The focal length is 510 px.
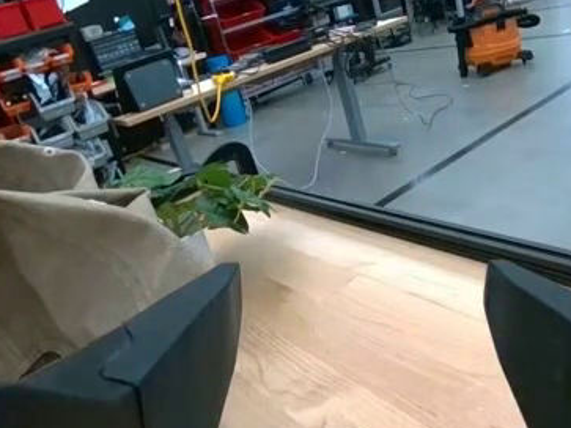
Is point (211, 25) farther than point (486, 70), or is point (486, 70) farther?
point (211, 25)

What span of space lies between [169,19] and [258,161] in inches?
91.62

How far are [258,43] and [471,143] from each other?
325.4 cm

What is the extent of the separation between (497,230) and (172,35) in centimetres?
418.9

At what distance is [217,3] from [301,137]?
7.226 ft

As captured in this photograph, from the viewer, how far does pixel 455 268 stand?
0.419 meters

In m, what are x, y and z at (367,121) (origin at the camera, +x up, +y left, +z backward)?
(0.721, -0.642, -3.906)

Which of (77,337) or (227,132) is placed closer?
(77,337)

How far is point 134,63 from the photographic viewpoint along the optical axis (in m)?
2.314

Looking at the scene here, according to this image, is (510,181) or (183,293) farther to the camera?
(510,181)

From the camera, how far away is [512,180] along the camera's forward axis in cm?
236.2

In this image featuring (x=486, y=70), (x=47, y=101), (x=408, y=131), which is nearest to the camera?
(x=47, y=101)

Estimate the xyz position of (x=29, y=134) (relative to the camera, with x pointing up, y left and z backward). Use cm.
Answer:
(33.1, 106.2, -213.1)

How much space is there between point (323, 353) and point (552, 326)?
12.17 inches

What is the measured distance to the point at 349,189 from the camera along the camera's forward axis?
2.835 meters

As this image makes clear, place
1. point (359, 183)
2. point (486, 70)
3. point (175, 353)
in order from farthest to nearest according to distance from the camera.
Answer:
point (486, 70) > point (359, 183) > point (175, 353)

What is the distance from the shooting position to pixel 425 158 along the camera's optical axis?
2.927 metres

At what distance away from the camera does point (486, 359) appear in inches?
12.59

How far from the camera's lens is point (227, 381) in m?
0.096

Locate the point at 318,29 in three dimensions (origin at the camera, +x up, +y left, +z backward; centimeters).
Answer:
(114.5, -20.6, -307.8)

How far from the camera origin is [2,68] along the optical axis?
2.084 meters

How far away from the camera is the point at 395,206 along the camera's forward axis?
2.480 meters

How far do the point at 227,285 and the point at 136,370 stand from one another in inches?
1.23
